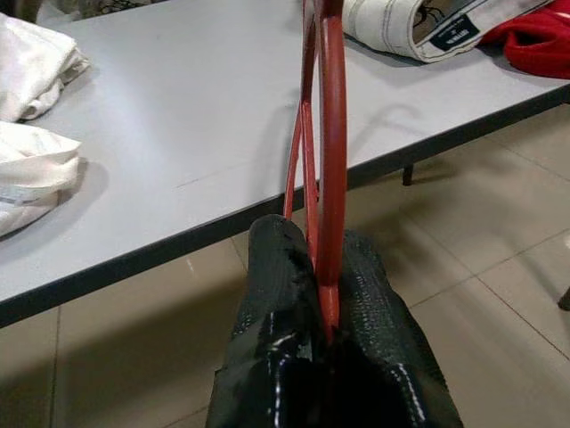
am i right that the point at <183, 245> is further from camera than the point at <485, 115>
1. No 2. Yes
1
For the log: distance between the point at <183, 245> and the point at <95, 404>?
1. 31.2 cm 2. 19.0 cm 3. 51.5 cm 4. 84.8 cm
4
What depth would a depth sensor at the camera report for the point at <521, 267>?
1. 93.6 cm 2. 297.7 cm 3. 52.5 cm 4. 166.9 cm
1
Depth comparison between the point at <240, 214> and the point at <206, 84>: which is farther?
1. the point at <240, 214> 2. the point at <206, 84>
2
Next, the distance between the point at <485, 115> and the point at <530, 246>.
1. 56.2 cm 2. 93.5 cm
2
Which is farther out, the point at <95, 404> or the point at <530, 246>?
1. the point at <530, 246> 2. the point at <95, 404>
1
